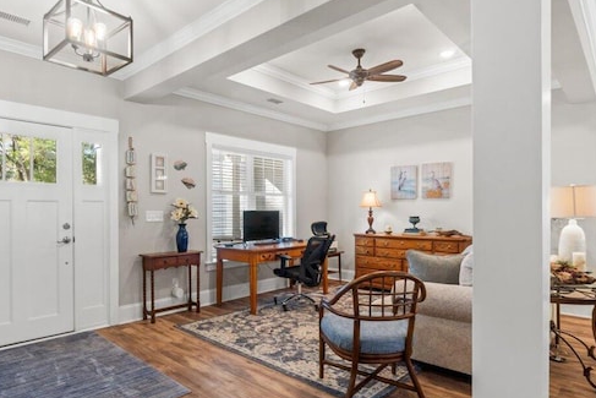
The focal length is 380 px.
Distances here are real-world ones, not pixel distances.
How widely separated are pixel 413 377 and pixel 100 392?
2126 millimetres

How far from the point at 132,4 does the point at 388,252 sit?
439 centimetres

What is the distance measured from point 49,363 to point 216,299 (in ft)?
7.29

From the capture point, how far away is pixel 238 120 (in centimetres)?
551

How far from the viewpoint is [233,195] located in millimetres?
5505

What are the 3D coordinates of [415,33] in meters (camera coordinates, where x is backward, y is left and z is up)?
(-3.95, -1.20, 1.69)

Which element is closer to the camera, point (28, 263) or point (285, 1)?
point (285, 1)

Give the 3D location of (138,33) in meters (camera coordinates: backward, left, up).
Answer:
(-3.50, 1.50, 1.55)

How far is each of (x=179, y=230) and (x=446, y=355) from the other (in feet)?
10.4

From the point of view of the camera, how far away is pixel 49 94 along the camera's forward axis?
3714 mm

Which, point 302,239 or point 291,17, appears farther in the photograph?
point 302,239

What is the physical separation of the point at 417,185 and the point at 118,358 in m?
4.65

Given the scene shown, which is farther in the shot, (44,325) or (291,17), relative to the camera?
(44,325)

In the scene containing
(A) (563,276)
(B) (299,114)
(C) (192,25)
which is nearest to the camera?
(A) (563,276)

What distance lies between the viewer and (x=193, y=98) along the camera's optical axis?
4.94 m

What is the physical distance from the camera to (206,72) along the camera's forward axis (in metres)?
3.60

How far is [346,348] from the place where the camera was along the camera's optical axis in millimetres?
2376

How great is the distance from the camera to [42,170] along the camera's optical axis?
3628mm

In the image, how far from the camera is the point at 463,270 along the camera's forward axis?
2987 millimetres

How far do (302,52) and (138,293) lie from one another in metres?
3.40

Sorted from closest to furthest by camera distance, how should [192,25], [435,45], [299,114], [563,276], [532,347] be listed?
1. [532,347]
2. [563,276]
3. [192,25]
4. [435,45]
5. [299,114]

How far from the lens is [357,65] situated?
4.43 m

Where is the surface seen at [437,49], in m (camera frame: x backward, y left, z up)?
(-4.36, -1.56, 1.68)
